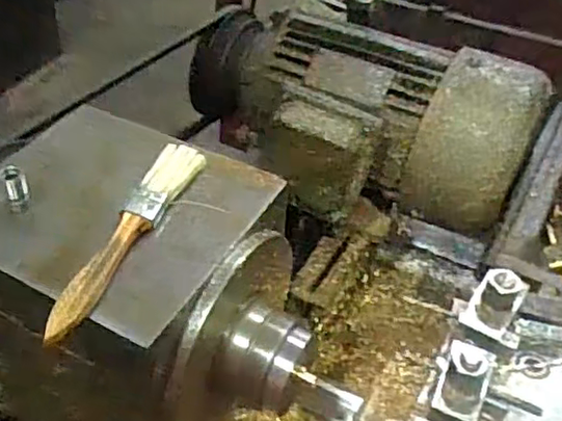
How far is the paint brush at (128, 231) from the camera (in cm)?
38.9
